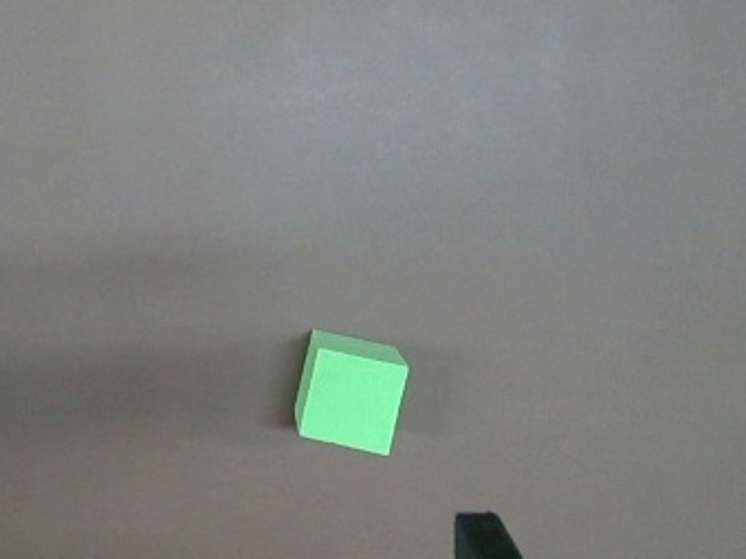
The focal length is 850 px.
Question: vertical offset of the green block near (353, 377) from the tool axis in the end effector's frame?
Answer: down: 3.4 inches

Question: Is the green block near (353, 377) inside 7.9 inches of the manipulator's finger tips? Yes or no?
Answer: no

